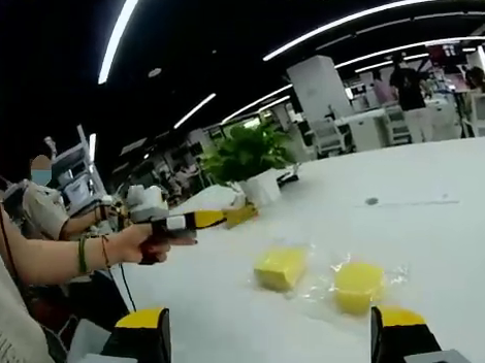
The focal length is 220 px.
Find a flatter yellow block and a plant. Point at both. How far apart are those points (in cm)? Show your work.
Flatter yellow block: at (281, 267), depth ≈ 39.9 cm
Plant: at (253, 151), depth ≈ 77.7 cm
Difference in the image plane ≈ 34.4 cm
Depth difference = 77.7 - 39.9 = 37.8 cm
Total distance = √(difference in the image plane² + depth difference²) = √(34.4² + 37.8²) = 51.1 cm
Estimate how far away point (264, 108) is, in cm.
508.1
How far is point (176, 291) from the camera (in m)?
0.53
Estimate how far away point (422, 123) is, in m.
2.06
